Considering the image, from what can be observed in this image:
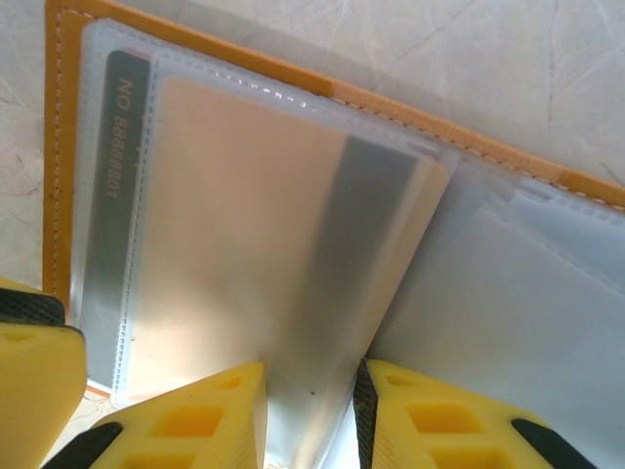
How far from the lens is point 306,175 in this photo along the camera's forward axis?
7.4cm

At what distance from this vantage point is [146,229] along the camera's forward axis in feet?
0.278

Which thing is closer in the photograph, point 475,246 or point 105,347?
point 475,246

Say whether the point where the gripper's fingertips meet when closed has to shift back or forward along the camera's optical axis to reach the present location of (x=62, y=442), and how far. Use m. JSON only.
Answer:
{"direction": "forward", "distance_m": 0.043}

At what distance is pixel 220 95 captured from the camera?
0.072 meters

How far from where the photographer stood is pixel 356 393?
0.294 feet

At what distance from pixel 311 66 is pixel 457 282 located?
0.053 metres

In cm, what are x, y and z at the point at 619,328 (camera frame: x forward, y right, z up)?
(7.6, 6.2, -1.9)

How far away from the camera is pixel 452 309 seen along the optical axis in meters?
0.081

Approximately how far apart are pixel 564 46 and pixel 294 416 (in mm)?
97

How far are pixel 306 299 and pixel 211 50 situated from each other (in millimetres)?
54

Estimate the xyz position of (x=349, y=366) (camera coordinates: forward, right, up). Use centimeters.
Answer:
(8.9, 1.0, -3.0)

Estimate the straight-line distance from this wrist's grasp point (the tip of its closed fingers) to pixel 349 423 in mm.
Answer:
15

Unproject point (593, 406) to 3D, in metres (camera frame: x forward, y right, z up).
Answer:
(0.082, 0.062, -0.037)

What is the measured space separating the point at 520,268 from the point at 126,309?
3.52 inches

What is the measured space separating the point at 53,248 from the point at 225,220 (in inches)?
1.98

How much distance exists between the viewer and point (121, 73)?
7.4 cm

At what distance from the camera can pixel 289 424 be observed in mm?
99

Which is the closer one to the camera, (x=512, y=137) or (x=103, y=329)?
(x=512, y=137)

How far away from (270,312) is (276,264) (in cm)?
1.2

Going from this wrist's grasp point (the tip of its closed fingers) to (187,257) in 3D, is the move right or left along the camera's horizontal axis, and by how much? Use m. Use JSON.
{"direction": "left", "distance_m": 0.028}

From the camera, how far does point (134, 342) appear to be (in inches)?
3.80

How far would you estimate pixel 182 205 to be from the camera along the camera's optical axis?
0.081m

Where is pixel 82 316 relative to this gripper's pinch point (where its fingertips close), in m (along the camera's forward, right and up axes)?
(0.005, -0.060, 0.014)

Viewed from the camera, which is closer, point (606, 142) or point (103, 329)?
point (606, 142)
